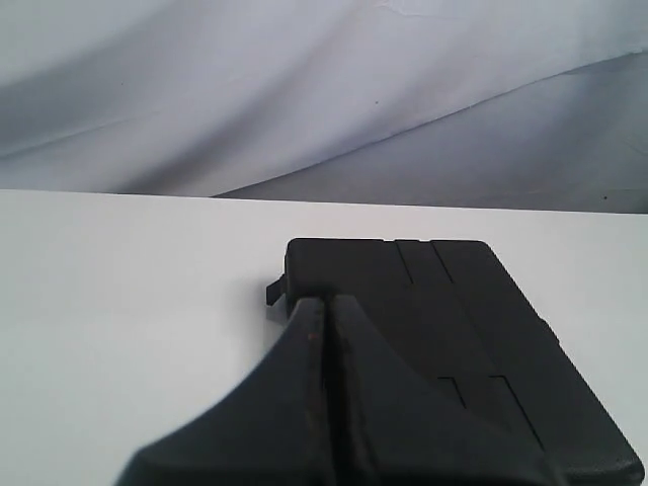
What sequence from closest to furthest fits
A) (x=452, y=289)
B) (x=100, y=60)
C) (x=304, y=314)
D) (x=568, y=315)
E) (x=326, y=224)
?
(x=304, y=314), (x=452, y=289), (x=568, y=315), (x=326, y=224), (x=100, y=60)

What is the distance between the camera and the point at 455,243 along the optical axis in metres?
0.528

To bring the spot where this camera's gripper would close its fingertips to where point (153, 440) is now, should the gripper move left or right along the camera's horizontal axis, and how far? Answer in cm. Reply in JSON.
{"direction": "left", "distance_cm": 12.3}

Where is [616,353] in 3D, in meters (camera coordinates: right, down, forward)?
(0.274, 0.124, 0.470)

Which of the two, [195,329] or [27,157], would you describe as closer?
[195,329]

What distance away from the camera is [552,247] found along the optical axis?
2.069 ft

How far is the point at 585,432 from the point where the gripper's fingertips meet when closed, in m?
0.292

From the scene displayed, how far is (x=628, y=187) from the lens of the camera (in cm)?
106.6

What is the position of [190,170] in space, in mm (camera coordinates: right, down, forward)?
(-243, -92, 920)

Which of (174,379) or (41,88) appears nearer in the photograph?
(174,379)

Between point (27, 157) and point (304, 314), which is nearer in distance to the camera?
point (304, 314)

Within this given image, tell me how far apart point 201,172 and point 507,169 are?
2.001 feet

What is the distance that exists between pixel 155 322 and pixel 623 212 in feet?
3.401

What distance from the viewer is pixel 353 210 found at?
0.683 meters

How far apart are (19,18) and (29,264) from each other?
1.438 ft

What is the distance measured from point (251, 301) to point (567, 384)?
0.285 m

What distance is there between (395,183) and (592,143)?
40.2 cm

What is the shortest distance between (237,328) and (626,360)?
360 millimetres

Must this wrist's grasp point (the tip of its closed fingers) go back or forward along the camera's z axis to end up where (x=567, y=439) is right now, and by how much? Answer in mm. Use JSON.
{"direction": "forward", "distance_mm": 204}

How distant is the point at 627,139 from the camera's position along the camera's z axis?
3.296 ft

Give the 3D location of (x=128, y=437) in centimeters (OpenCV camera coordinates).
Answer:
(-14.0, 15.6, 36.2)

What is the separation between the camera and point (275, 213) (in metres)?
0.660

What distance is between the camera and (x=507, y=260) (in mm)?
598

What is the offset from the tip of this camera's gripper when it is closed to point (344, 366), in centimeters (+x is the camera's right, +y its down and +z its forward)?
(0.2, -0.7, -3.4)

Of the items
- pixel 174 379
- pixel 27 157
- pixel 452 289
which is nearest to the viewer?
pixel 174 379

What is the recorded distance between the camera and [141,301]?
0.490m

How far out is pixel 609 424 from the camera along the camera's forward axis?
338mm
